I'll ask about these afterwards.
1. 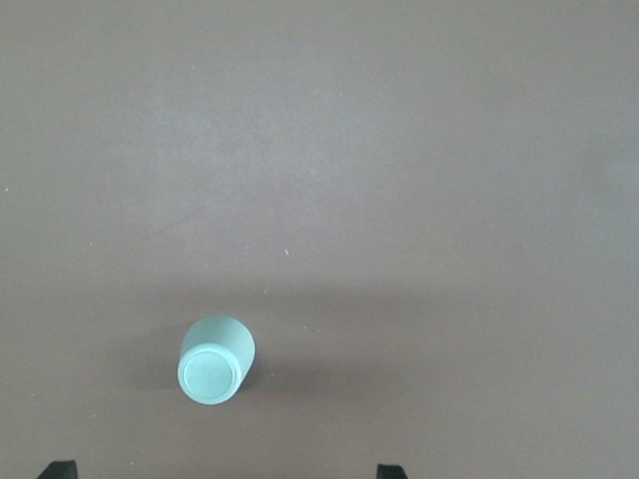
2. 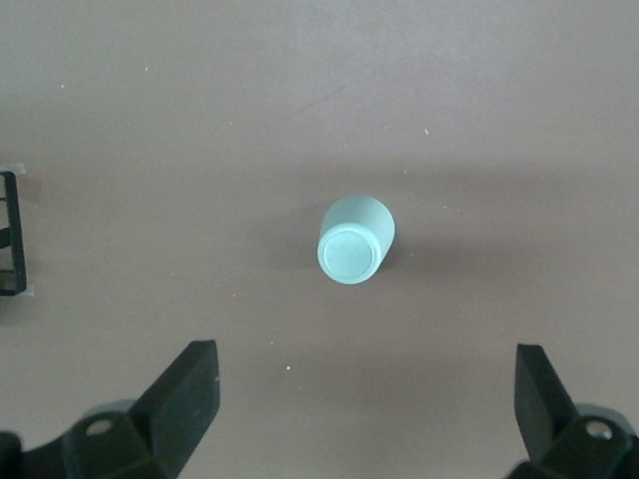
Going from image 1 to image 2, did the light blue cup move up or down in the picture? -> Up.
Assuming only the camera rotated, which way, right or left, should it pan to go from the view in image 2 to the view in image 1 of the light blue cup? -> Right.
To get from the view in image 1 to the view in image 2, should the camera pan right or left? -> Left.
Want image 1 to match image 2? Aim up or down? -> Down.
